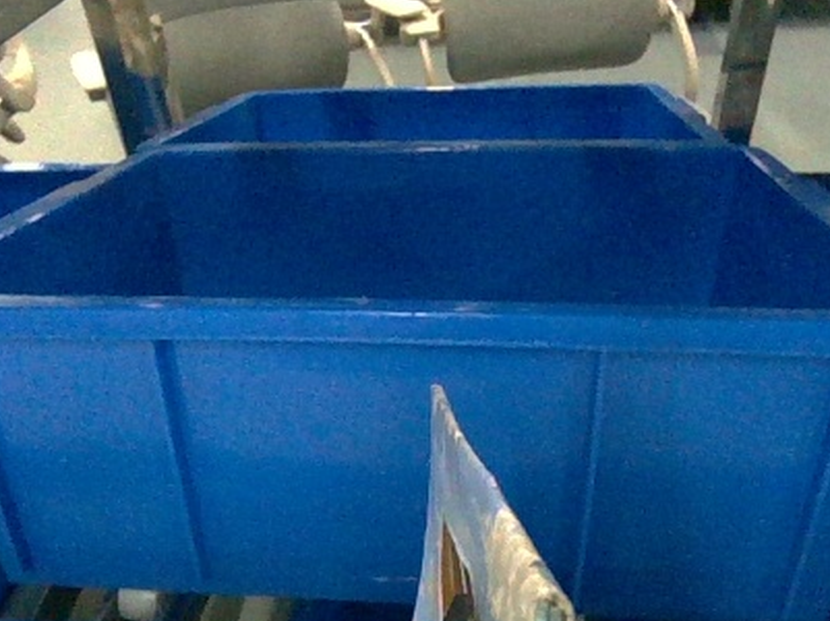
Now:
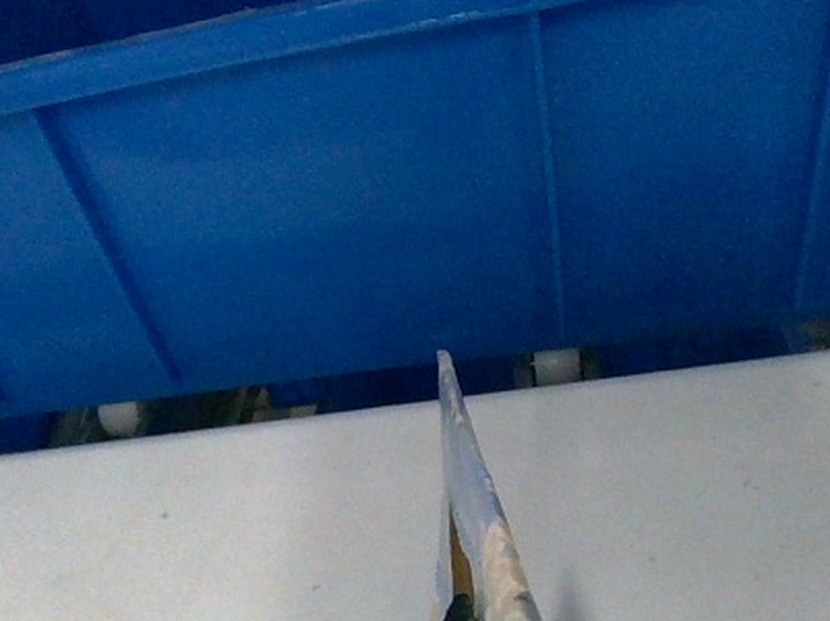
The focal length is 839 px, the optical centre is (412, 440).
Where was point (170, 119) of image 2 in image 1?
[270, 367]
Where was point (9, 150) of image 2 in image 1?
[117, 363]
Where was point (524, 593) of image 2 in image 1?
on the gripper
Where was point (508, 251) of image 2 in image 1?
[538, 525]
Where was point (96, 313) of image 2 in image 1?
[147, 508]
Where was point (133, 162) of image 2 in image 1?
[225, 393]
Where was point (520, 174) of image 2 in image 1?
[563, 467]
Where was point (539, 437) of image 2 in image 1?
out of view
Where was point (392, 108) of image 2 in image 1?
[465, 396]
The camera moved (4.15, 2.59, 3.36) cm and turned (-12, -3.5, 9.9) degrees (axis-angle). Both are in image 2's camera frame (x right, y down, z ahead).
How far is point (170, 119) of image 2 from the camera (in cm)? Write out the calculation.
In image 1: (270, 367)
Lens distortion: small
Corrected for the turn = (270, 367) rotated by (12, 3.5, -9.9) degrees = (292, 209)
Disparity in x = 292 - 170 = 122 px
Pixels from centre = 292 - 412 = -120 px
Depth = (focal length × move right - pixels from centre × move ahead) / disparity = (839 × 4.15 - (-120) × 3.36) / 122 = (3481.85 - (-403.2)) / 122 = 3885.05 / 122 = 31.8 cm
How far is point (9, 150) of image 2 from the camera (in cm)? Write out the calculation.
In image 1: (117, 363)
Lens distortion: small
Corrected for the turn = (117, 363) rotated by (12, 3.5, -9.9) degrees = (140, 233)
Disparity in x = 140 - 9 = 131 px
Pixels from centre = 140 - 412 = -272 px
Depth = (focal length × move right - pixels from centre × move ahead) / disparity = (839 × 4.15 - (-272) × 3.36) / 131 = (3481.85 - (-913.92)) / 131 = 4395.77 / 131 = 33.6 cm
